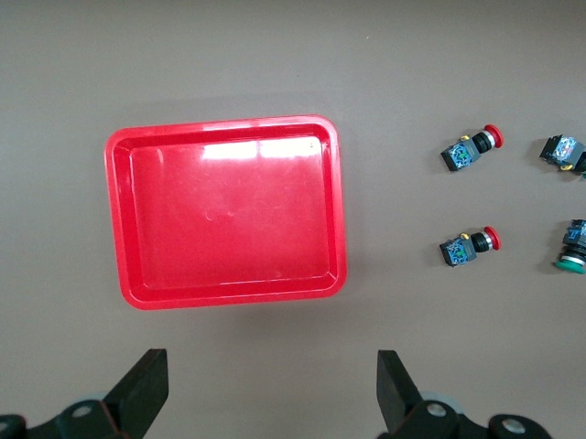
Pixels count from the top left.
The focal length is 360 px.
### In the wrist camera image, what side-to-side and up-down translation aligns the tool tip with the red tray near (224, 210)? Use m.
0.098 meters left, 0.048 meters up

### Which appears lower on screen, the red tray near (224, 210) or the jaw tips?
the jaw tips

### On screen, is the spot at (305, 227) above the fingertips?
yes

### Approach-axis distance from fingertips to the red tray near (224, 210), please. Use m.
0.379 meters

